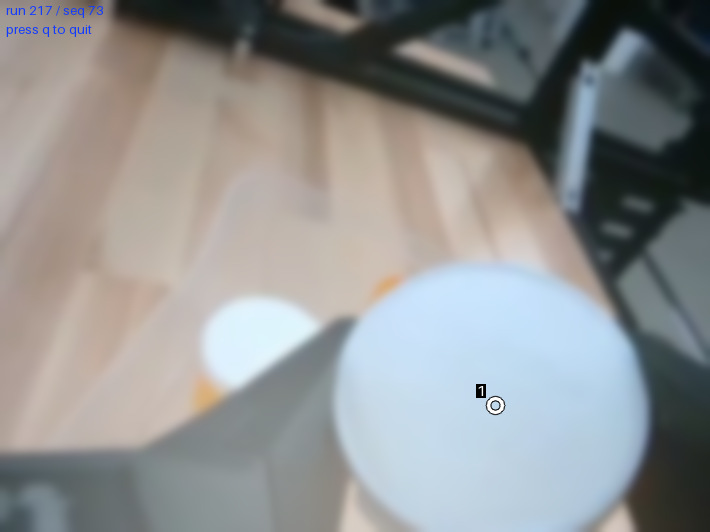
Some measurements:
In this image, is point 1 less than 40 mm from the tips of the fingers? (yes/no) yes
